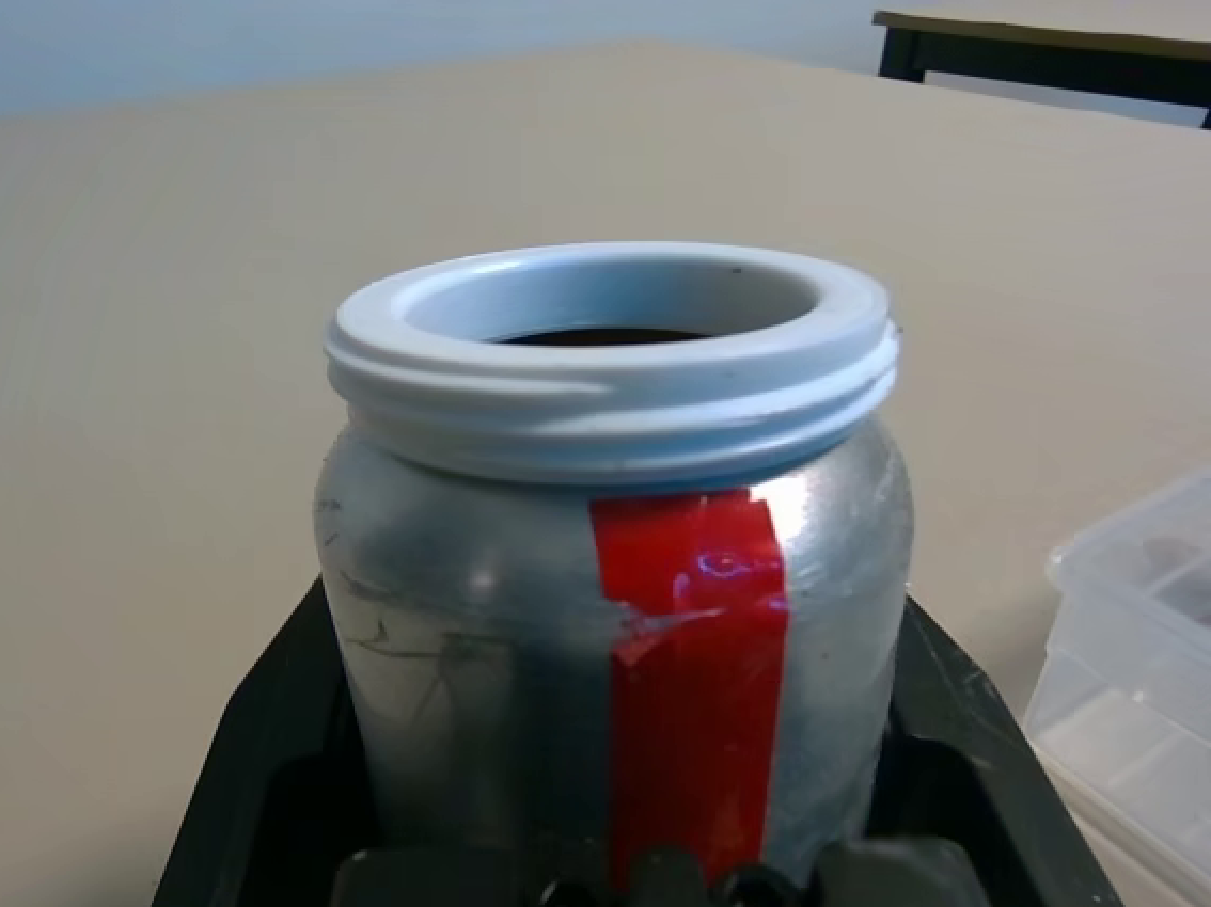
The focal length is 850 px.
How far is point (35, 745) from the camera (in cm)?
17.2
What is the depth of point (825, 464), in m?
0.07
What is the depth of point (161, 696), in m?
0.18
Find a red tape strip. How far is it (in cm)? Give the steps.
Location: (695, 560)
Endpoints: (612, 692), (780, 683)
Span in pixels = sqrt((780 - 612)^2 + (692 - 683)^2) = 168 px
Actual span: about 1.4 cm
Distance = focal length * actual span / span in pixels = 850 * 1.4 / 168 = 7.1 cm
